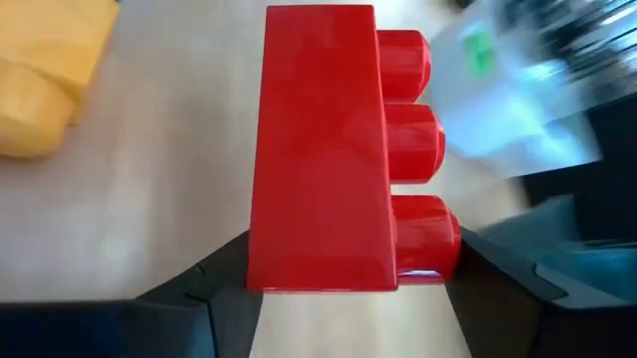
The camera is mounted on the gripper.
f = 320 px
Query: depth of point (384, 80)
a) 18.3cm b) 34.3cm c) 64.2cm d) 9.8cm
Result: d
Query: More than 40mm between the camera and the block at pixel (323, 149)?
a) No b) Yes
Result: b
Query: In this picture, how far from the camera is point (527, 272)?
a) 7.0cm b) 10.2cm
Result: a
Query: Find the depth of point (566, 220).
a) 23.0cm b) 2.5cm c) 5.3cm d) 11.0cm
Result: a
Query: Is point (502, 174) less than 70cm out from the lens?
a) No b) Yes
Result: b
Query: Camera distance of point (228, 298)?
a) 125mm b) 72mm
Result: b
